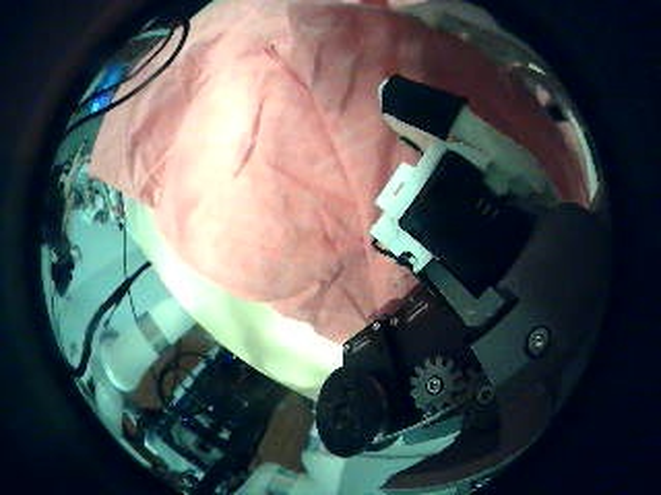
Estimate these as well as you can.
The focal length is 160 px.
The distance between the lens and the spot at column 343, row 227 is 71 mm.
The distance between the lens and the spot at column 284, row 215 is 82 mm.
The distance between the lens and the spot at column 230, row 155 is 74 mm.
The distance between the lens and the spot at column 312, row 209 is 80 mm.
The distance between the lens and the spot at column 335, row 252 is 78 mm.
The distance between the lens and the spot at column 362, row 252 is 69 mm.
